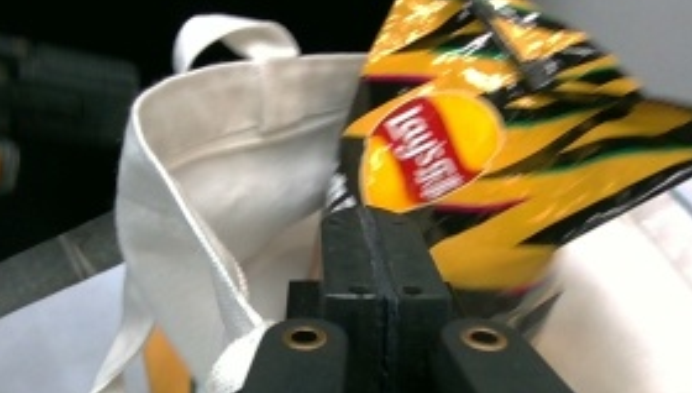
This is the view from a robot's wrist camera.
Query: At what distance from the camera does the surface at (324, 312) appear?
Result: Approximately 3.1 in.
Query: What depth does the camera see the surface at (559, 3) at?
Result: 60.5 in or so.
Query: Tell me whether the surface at (117, 3) is closer to the camera than the surface at (633, 30). (Y/N)
Result: Y
